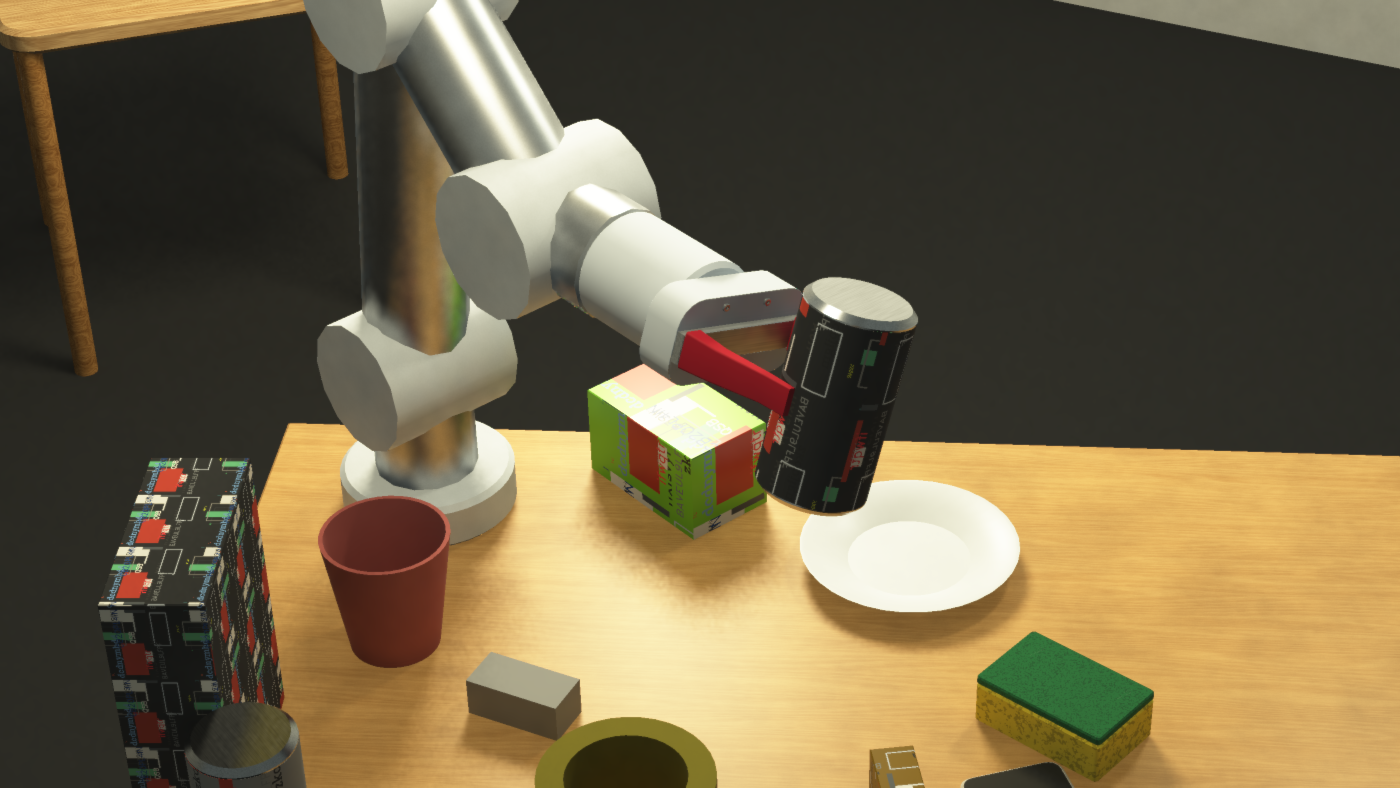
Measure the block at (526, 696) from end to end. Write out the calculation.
True size ≈ 7.6 cm
Edge pixels: (468, 678), (579, 713)
Size in the image = sqrt((579 - 468)^2 + (713 - 678)^2) = 116 px
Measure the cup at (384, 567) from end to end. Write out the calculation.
True size ≈ 11.4 cm
Edge pixels: (384, 496), (384, 667)
Size in the image = 667 - 496 = 171 px
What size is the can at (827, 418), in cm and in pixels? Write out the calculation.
True size ≈ 13.3 cm
Edge pixels: (801, 511), (867, 282)
Size in the image = sqrt((867 - 801)^2 + (511 - 282)^2) = 238 px
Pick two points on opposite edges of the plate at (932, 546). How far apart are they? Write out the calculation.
True size ≈ 15.2 cm
Edge pixels: (800, 546), (1019, 546)
Size in the image = 1019 - 800 = 219 px
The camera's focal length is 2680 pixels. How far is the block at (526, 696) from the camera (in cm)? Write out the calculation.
Depth = focal length * true size / size in the image = 2680 * 7.6 / 116 = 175.6 cm
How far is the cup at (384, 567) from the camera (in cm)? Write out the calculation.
Depth = focal length * true size / size in the image = 2680 * 11.4 / 171 = 178.7 cm
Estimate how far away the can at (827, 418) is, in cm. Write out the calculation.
Depth = focal length * true size / size in the image = 2680 * 13.3 / 238 = 149.8 cm
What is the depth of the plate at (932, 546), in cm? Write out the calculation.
Depth = focal length * true size / size in the image = 2680 * 15.2 / 219 = 186.0 cm
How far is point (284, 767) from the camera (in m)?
1.538
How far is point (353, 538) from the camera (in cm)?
179.8
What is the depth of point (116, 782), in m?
2.624
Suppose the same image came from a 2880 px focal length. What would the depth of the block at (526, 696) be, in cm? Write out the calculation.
Depth = focal length * true size / size in the image = 2880 * 7.6 / 116 = 188.7 cm
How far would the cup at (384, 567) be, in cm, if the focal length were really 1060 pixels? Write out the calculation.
Depth = focal length * true size / size in the image = 1060 * 11.4 / 171 = 70.7 cm
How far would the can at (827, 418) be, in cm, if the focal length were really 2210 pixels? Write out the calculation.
Depth = focal length * true size / size in the image = 2210 * 13.3 / 238 = 123.5 cm
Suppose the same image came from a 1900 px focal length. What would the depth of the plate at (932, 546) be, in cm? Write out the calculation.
Depth = focal length * true size / size in the image = 1900 * 15.2 / 219 = 131.9 cm
